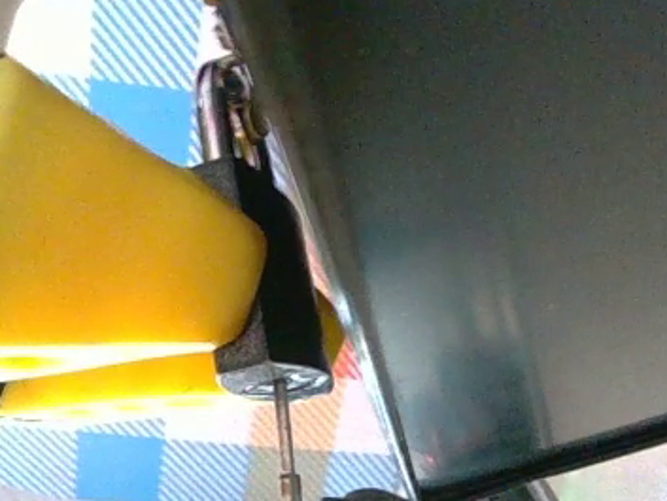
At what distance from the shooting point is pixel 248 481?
75.8 cm

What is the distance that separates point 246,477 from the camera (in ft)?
2.482

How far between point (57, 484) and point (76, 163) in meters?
0.753

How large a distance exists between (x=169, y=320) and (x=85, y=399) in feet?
0.171

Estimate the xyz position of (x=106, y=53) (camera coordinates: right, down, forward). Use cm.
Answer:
(-18.6, -16.1, 60.2)

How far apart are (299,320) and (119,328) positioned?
0.073 ft

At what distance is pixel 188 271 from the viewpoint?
0.276 ft

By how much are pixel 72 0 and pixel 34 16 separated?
0.033 m

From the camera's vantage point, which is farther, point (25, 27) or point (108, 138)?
point (25, 27)

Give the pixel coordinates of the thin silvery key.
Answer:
[284,462]

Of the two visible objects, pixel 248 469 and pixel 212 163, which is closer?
pixel 212 163

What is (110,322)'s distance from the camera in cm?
8.1

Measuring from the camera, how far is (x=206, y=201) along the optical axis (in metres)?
0.085

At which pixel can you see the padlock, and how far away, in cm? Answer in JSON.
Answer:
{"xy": [284, 301], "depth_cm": 9.0}

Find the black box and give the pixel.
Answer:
(552, 112)

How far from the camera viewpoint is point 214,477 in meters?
0.753

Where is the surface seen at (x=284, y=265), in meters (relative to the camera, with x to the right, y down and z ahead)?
(-0.006, 0.002, 0.091)

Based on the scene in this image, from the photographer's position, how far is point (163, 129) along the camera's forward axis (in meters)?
0.627

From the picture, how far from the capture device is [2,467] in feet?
2.384

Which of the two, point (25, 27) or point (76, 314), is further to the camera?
point (25, 27)
